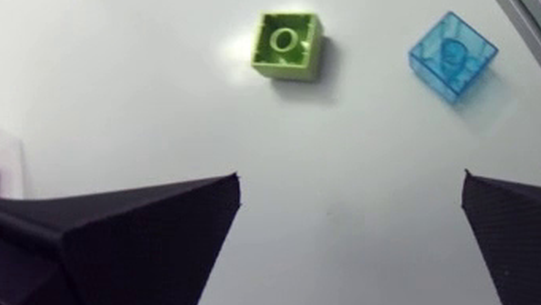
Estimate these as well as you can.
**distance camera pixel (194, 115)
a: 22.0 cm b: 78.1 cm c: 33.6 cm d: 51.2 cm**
a

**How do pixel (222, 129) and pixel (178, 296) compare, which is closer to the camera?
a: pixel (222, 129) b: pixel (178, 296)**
b

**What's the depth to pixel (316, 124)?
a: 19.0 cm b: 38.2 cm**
a

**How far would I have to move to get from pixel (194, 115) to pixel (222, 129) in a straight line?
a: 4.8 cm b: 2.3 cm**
b

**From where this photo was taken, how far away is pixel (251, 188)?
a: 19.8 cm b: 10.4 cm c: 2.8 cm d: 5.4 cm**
a

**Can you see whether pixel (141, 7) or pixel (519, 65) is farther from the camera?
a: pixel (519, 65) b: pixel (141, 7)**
b

